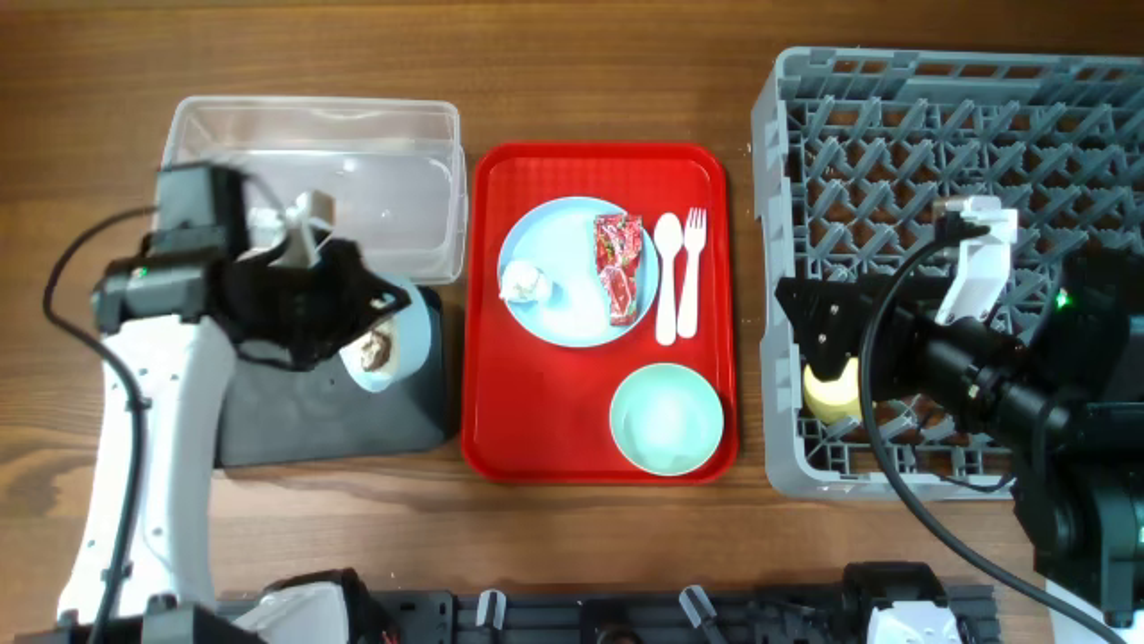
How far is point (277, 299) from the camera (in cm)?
61.3
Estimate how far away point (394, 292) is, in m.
0.736
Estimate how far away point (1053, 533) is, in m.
0.392
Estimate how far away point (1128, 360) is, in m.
0.392
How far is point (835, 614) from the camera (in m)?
0.721
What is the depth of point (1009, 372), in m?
0.471
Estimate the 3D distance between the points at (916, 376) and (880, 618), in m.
0.262
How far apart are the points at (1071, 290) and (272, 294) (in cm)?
51.6
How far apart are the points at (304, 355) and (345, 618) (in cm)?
22.1
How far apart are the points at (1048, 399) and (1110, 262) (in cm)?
8.0
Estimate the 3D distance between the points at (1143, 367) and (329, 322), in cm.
53.9
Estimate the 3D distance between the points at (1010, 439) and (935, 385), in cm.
5.1
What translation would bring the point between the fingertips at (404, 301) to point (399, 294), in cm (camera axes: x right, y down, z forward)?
-0.3, -0.6, -0.7
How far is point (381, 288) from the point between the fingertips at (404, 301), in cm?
3.1
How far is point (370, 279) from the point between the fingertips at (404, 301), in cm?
4.7
